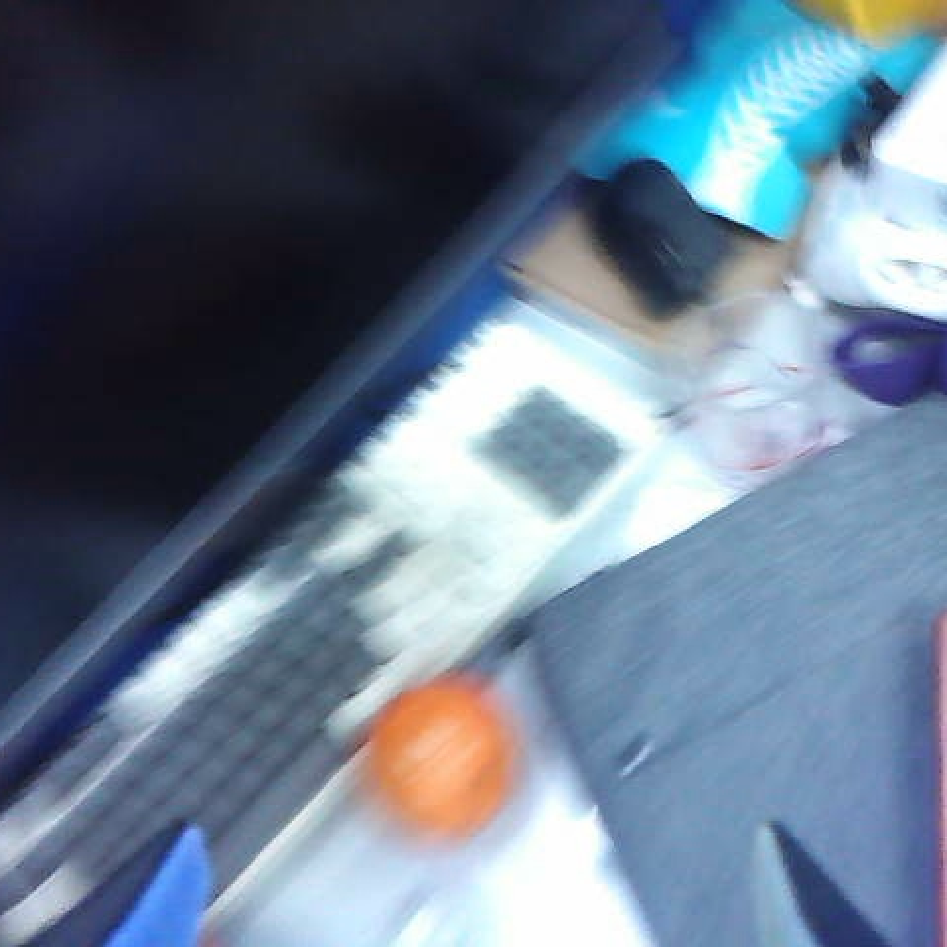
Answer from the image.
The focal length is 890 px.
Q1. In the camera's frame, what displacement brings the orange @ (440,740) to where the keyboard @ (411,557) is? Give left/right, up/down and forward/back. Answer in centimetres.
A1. Left 2.9 centimetres, up 7.9 centimetres, forward 8.9 centimetres

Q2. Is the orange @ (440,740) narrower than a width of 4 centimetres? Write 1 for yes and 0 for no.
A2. 0

